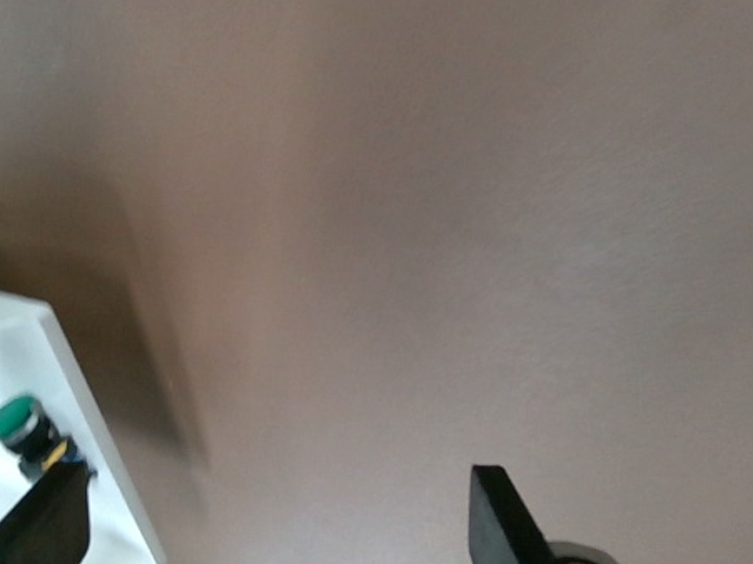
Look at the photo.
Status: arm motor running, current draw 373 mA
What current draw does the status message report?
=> 373 mA
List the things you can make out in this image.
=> A white panel or box, a green-topped part that looks like a push button, and two dark gripper fingers.
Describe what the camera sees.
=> Most of the view is a plain, brownish-grey surface with soft shadows. At the lower left is the corner of a white object with a green-topped, dark cylindrical part on it. Dark gripper fingers poke in along the bottom edge.
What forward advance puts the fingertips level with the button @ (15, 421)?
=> 10.6 in
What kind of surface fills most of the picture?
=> A plain brownish-grey surface
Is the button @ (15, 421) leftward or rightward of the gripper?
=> Left
